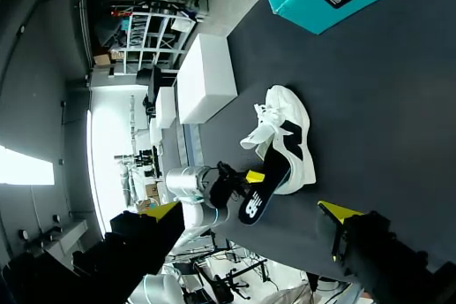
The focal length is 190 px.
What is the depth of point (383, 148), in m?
0.309
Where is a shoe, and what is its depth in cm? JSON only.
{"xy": [283, 127], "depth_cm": 44.8}
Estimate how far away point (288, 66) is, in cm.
50.3
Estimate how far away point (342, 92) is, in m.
0.379
